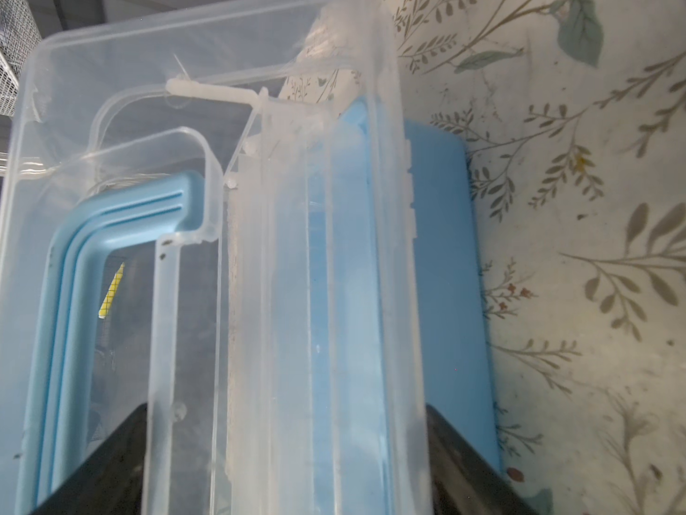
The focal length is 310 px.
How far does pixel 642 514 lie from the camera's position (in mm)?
140

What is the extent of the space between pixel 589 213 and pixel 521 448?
4.24 inches

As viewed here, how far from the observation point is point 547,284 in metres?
0.17

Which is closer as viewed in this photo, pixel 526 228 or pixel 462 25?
pixel 526 228

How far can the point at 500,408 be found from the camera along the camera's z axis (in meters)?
0.18

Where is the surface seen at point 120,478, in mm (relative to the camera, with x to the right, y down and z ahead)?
(-51, 47, 65)

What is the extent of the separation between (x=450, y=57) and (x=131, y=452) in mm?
252

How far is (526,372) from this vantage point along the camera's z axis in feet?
0.57

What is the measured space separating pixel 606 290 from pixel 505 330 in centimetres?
4.7

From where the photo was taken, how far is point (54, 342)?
86mm

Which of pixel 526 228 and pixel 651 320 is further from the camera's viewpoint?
pixel 526 228

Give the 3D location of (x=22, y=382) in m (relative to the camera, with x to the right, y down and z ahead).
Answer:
(-0.105, 0.039, 0.087)

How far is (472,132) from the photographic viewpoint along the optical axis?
20.2 cm

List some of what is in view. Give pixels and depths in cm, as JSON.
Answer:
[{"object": "blue handle", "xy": [88, 241], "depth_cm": 9.3}]

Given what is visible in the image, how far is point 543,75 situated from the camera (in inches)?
6.67

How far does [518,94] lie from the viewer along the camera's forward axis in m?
0.18

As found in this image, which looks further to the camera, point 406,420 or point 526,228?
point 526,228

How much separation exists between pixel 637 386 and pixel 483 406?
2.41 inches
